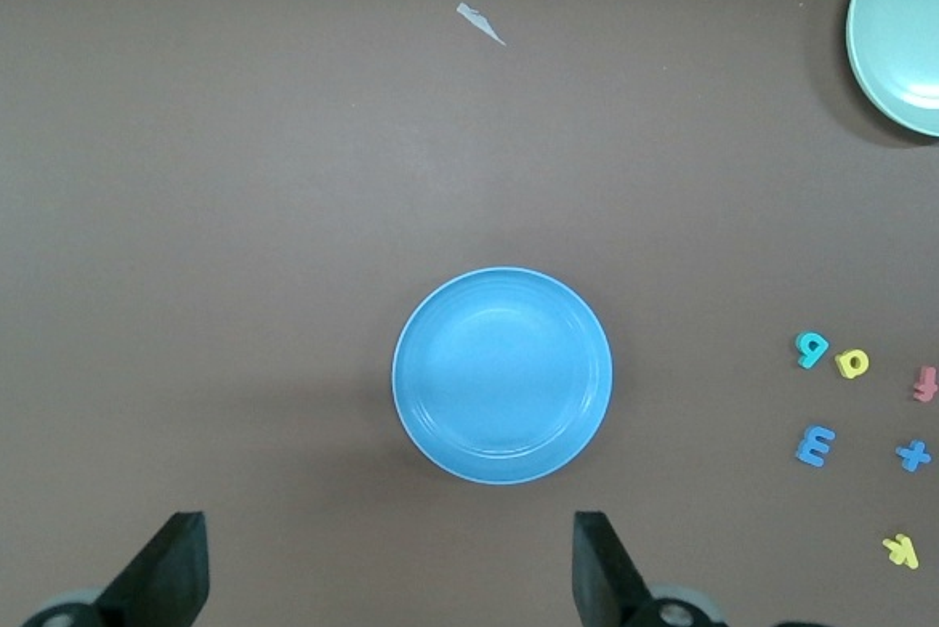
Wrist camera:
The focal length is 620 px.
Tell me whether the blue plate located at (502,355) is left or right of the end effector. right
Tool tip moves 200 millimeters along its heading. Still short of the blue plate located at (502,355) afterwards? yes
